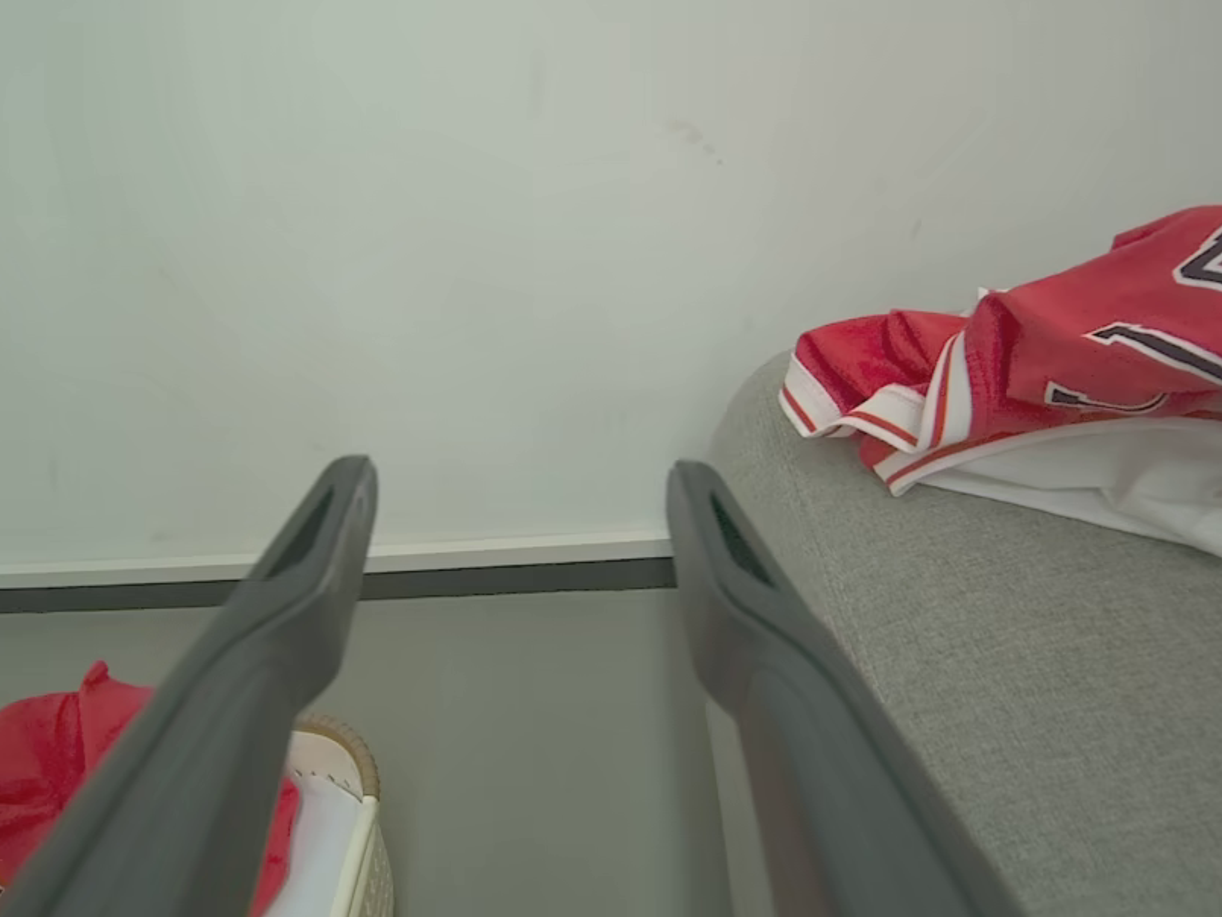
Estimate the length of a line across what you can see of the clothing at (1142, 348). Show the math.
Real size ≈ 10.4 cm
Endpoints: (1142, 226), (1142, 533)
Size in the image = 533 − 226 = 307 px
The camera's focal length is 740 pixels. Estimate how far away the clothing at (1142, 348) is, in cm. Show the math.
Depth = focal length × real size / size in the image = 740 × 10.4 / 307 = 25.1 cm
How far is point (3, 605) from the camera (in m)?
0.862
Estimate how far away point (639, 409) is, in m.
0.640
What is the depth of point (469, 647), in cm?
72.9
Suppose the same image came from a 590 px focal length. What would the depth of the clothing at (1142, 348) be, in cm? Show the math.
Depth = focal length × real size / size in the image = 590 × 10.4 / 307 = 20.0 cm
